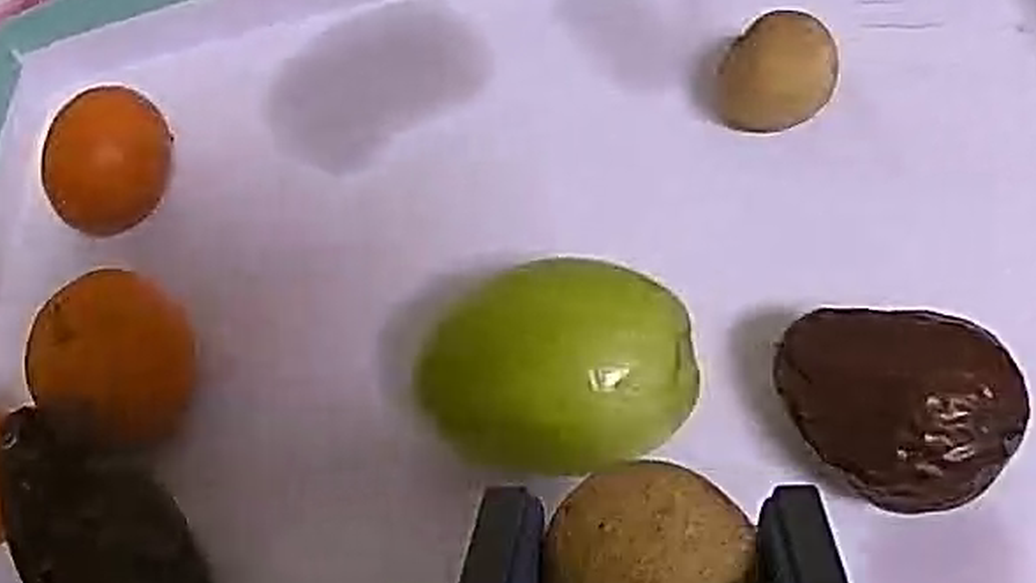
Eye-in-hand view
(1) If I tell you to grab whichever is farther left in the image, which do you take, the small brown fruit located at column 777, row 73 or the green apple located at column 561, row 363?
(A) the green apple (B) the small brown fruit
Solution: (A) the green apple
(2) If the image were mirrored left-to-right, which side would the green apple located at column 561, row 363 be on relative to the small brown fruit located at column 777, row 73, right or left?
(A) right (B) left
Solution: (A) right
